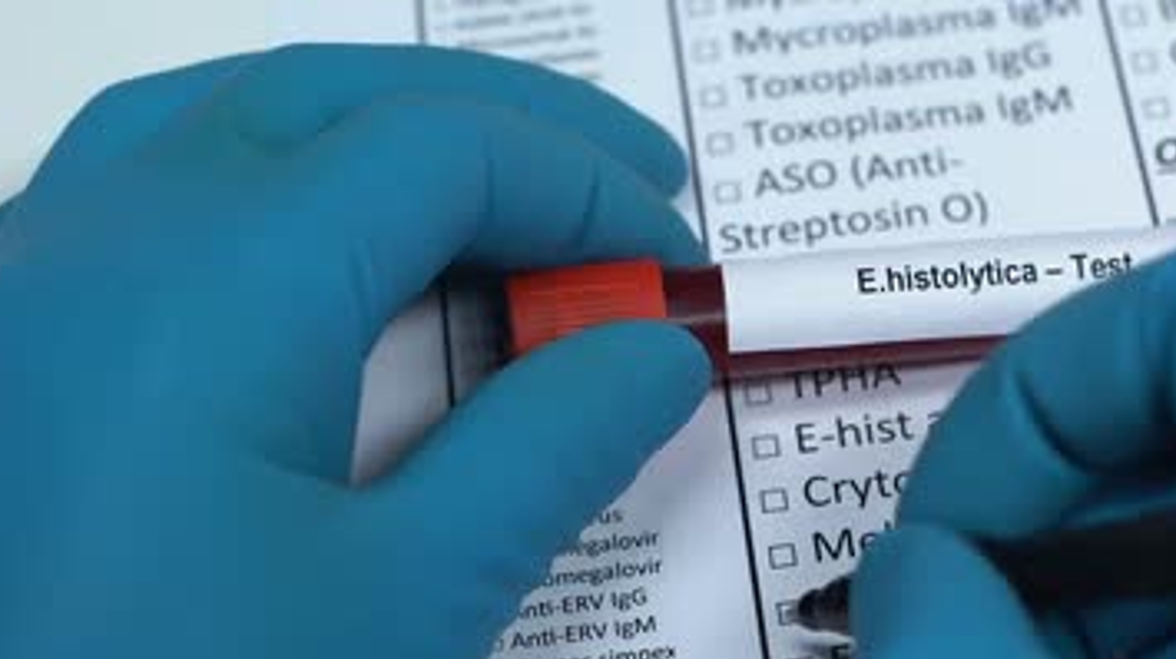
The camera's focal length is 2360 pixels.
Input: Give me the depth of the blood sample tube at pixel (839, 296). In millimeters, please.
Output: About 397 mm.
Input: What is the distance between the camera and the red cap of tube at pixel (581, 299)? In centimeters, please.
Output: That's 39.2 cm.
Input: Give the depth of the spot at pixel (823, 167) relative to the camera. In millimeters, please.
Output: It's about 432 mm away.
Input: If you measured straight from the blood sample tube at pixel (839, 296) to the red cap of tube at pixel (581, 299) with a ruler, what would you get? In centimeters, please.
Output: My estimate is 4.3 cm.
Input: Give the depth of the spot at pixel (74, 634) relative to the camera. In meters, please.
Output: Around 0.333 m.
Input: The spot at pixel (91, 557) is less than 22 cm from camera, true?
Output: no
